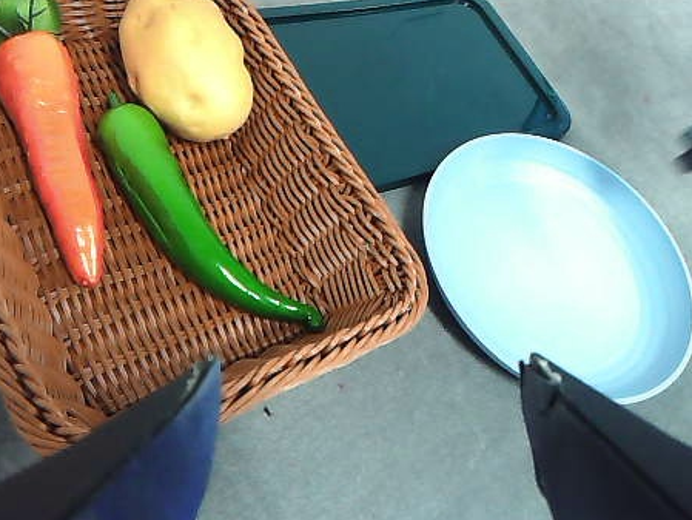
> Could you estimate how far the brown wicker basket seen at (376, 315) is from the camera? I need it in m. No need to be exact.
about 0.34 m
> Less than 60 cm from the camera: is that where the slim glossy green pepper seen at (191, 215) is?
yes
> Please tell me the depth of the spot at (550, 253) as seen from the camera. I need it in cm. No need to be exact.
about 48 cm
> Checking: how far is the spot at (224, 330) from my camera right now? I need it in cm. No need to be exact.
about 37 cm
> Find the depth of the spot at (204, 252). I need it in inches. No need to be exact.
about 14 in
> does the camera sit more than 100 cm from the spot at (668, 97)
no
